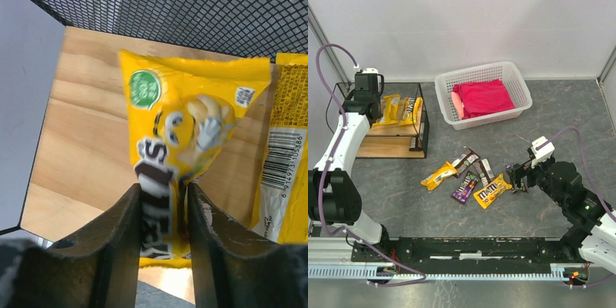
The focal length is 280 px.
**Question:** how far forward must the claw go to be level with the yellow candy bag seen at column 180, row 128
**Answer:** ~0.8 centimetres.

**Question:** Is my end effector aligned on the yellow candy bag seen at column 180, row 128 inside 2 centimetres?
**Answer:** No.

